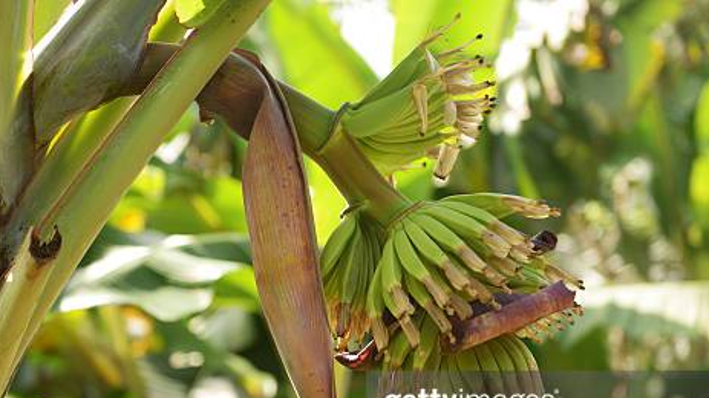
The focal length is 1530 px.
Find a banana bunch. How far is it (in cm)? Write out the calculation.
Location: (454, 271)
Endpoints: (362, 325), (558, 213)
Size in pixels = sqrt((558 - 362)**2 + (325 - 213)**2) = 226 px
True size ~ 18.5 cm
Distance from the camera = focal length * true size / size in pixels = 1530 * 18.5 / 226 = 125.2 cm
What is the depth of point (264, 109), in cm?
127.6
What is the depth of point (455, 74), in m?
1.294
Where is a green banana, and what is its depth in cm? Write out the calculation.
Location: (489, 222)
Endpoints: (444, 198), (529, 244)
Size in pixels = sqrt((529 - 444)**2 + (244 - 198)**2) = 97 px
True size ~ 7.8 cm
Distance from the camera = focal length * true size / size in pixels = 1530 * 7.8 / 97 = 123.0 cm
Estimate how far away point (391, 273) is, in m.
1.258
